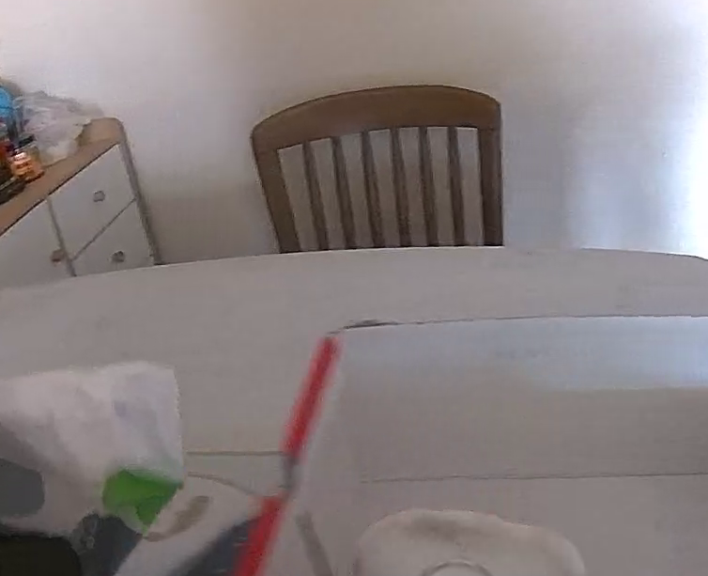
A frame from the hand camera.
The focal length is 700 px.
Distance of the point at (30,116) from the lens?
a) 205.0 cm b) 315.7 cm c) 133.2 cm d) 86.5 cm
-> c)
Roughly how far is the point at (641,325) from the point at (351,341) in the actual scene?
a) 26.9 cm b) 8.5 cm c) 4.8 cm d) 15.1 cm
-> d)
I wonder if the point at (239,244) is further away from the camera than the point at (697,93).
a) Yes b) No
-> a)
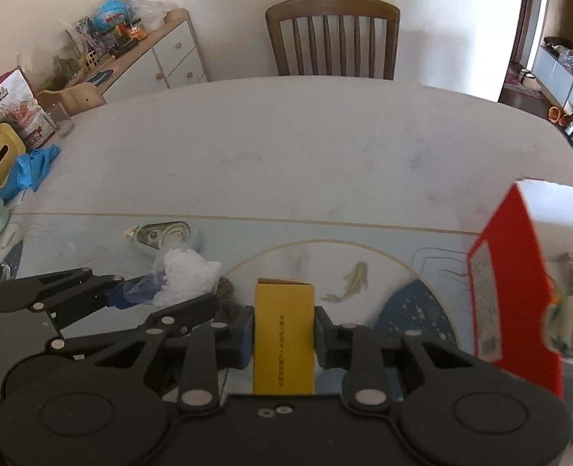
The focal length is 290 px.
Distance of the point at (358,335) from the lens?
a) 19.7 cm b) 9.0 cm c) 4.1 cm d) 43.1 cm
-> b)
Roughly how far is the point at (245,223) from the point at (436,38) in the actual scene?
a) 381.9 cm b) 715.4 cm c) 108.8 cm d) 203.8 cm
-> c)
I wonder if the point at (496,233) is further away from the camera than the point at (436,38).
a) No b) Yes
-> a)
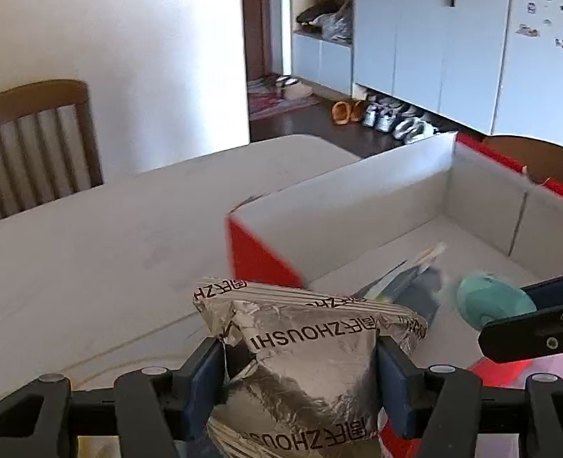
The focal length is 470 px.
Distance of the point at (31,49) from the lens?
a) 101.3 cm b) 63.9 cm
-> a)
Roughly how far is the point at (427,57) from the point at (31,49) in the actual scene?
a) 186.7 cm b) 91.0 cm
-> a)
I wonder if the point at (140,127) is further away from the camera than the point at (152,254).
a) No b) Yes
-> b)
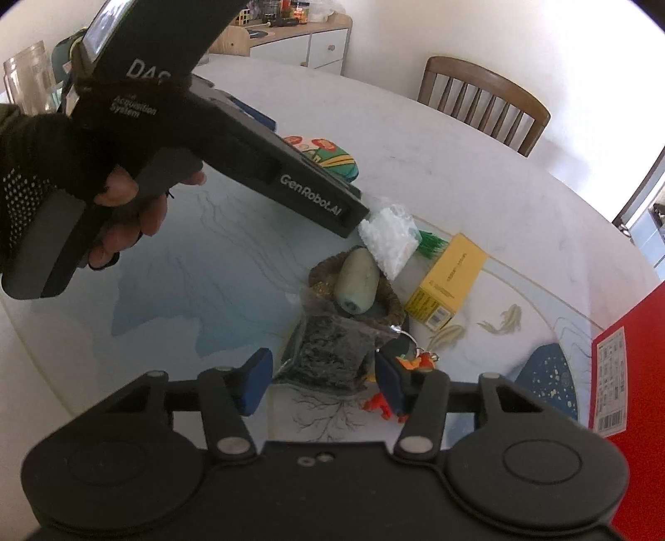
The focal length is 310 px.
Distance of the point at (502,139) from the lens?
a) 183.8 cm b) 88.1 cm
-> b)
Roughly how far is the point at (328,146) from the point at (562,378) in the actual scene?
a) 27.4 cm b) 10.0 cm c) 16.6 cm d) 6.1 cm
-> a)
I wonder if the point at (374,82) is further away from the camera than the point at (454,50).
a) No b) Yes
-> b)
